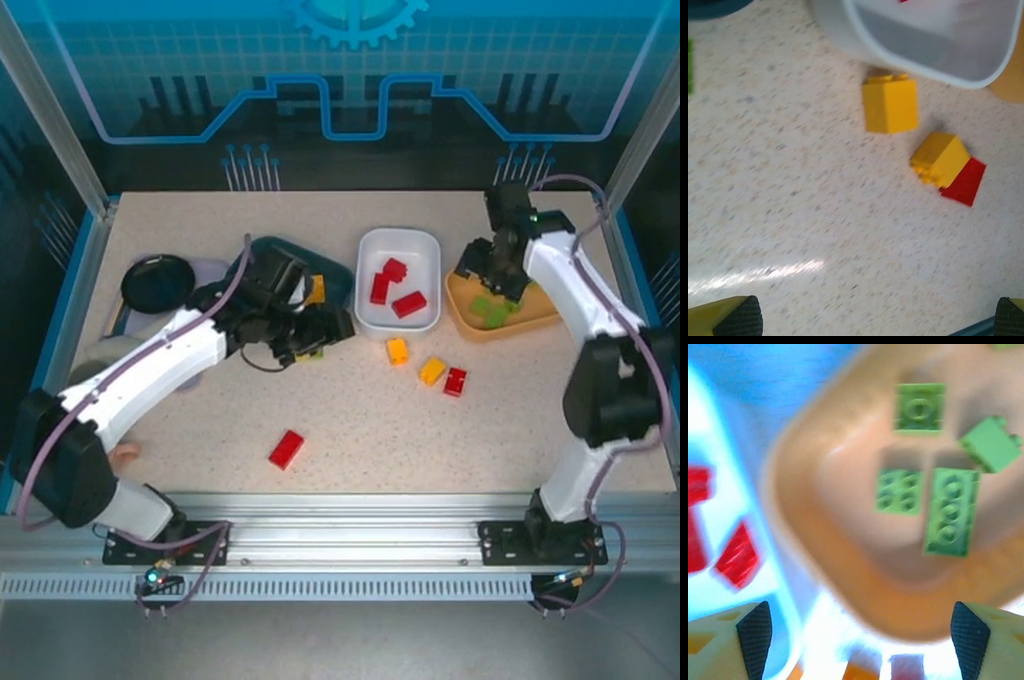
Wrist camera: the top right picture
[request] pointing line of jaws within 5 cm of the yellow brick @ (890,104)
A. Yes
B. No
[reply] A.
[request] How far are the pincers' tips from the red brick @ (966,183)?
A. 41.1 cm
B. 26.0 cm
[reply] B.
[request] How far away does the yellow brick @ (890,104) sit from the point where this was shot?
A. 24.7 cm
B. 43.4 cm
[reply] A.
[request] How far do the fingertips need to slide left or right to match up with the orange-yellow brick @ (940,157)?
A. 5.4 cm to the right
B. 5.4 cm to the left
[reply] A.
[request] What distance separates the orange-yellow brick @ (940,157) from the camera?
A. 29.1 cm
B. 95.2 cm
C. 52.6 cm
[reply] A.
